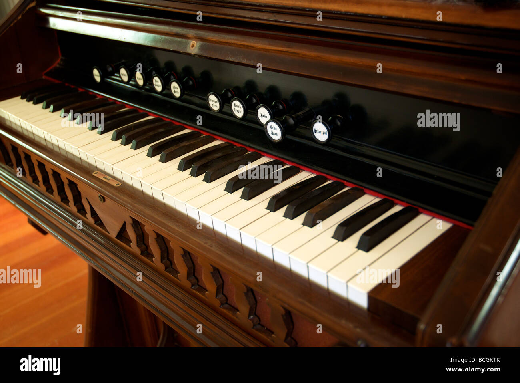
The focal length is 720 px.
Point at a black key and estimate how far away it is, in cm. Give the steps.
Location: (386, 228)
Opposite edges: (357, 247), (415, 208)
Size in the image = sqrt((415 - 357)^2 + (247 - 208)^2) = 70 px
Actual size: about 7.1 cm
Distance from the camera = focal length * actual size / size in the image = 720 * 7.1 / 70 = 73.0 cm
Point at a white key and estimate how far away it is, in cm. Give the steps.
Location: (393, 261)
Opposite edges: (349, 298), (447, 222)
Size in the image = sqrt((447 - 349)^2 + (298 - 222)^2) = 124 px
Actual size: about 12.0 cm
Distance from the camera = focal length * actual size / size in the image = 720 * 12.0 / 124 = 69.7 cm
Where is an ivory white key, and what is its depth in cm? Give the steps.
Location: (309, 234)
Opposite edges: (272, 256), (370, 197)
Size in the image = sqrt((370 - 272)^2 + (256 - 197)^2) = 114 px
Actual size: about 11.8 cm
Distance from the camera = focal length * actual size / size in the image = 720 * 11.8 / 114 = 74.5 cm
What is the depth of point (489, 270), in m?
0.585
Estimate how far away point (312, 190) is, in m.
0.818
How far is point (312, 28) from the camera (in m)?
0.796
